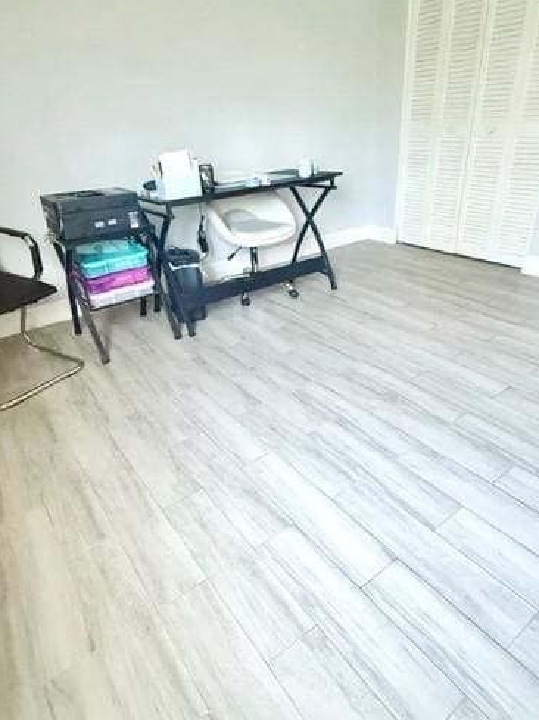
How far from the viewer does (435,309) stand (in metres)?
2.75

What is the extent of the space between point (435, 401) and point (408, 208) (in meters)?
2.47

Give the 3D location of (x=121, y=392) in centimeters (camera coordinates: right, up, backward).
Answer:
(-70, -15, -209)

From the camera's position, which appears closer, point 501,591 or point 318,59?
point 501,591

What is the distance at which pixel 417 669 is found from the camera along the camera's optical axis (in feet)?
3.27

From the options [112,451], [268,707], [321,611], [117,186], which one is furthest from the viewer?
[117,186]

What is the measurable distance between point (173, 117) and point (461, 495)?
2.72m

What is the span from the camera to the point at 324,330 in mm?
2580

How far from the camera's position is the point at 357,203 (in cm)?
396

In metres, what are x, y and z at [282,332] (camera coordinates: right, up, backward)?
(0.08, 0.17, -2.59)

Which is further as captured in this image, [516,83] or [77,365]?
[516,83]

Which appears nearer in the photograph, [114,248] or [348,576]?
[348,576]

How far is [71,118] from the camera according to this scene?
251 cm

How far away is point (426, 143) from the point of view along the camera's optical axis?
3534 millimetres

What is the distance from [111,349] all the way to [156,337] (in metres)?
0.27

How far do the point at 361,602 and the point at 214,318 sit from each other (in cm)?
199

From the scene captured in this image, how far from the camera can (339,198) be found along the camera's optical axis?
3795 millimetres

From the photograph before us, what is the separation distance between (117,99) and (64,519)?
2.37m

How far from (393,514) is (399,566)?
0.61 feet

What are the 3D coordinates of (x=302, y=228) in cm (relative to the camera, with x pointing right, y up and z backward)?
(26, 100, -333)

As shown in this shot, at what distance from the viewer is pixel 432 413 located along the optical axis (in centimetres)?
184

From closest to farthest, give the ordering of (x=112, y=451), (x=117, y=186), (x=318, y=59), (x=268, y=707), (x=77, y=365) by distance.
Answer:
(x=268, y=707) < (x=112, y=451) < (x=77, y=365) < (x=117, y=186) < (x=318, y=59)

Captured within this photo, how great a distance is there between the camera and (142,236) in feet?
7.89
